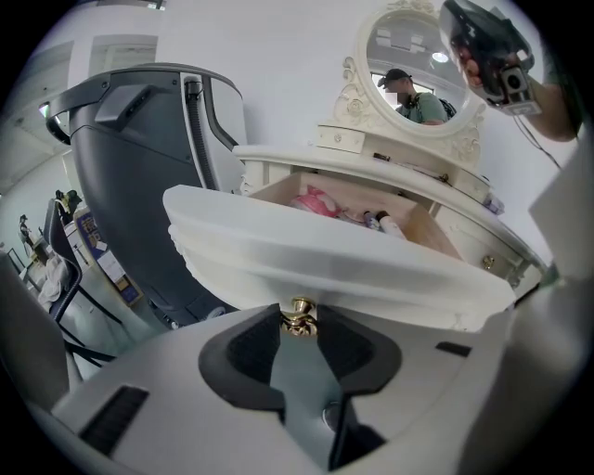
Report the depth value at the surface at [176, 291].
39.1 centimeters

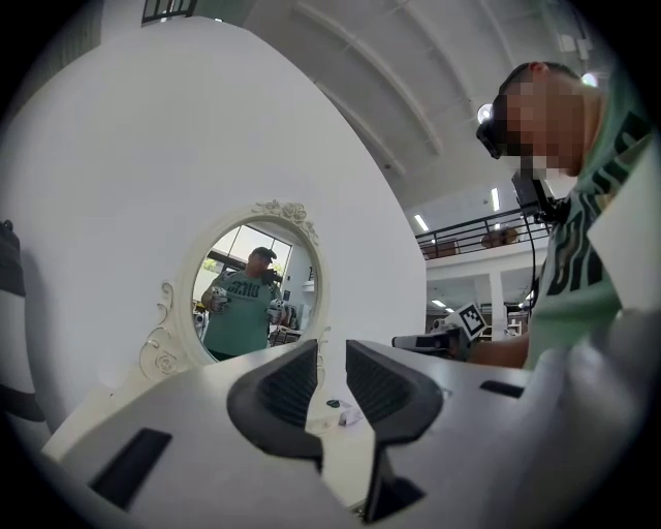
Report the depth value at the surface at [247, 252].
53.7 centimeters

